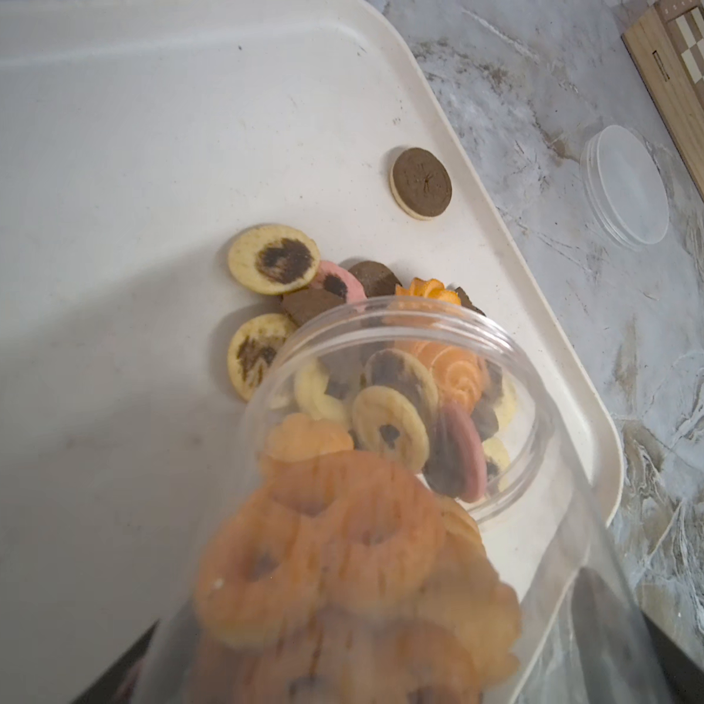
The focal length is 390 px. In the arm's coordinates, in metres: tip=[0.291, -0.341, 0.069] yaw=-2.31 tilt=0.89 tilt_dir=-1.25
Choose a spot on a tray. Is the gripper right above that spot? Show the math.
Tray: pixel (75, 140)
Going straight down, the gripper lands at: (332, 560)
Error right in the image ≈ -0.090 m
Error up in the image ≈ 0.117 m
Image right, in the arm's axes = (cos(yaw), sin(yaw)) = (cos(-2.31), sin(-2.31)) = (-0.674, -0.739)
Image up, in the arm's axes = (-sin(yaw), cos(yaw)) = (0.739, -0.674)
Move = error right · image right + error up · image up = -0.090 · (-0.674, -0.739) + 0.117 · (0.739, -0.674) = (0.147, -0.012) m
New position = tip + move = (0.291, -0.341) + (0.147, -0.012) = (0.438, -0.353) m
Length of the move = √(0.147² + (-0.012)²) = 0.147 m
Lined up (within 0.02 m)? 0.147 ≥ 0.02, so no
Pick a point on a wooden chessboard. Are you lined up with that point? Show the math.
Wooden chessboard: pixel (669, 40)
Going straight down, the gripper lands at: (332, 560)
Error right in the image ≈ 0.258 m
Error up in the image ≈ 0.357 m
Image right, in the arm's axes = (cos(yaw), sin(yaw)) = (cos(-2.31), sin(-2.31)) = (-0.674, -0.739)
Image up, in the arm's axes = (-sin(yaw), cos(yaw)) = (0.739, -0.674)
Move = error right · image right + error up · image up = 0.258 · (-0.674, -0.739) + 0.357 · (0.739, -0.674) = (0.090, -0.431) m
New position = tip + move = (0.291, -0.341) + (0.090, -0.431) = (0.381, -0.772) m
Length of the move = √(0.090² + (-0.431)²) = 0.440 m
Lined up (within 0.02 m)? 0.440 ≥ 0.02, so no
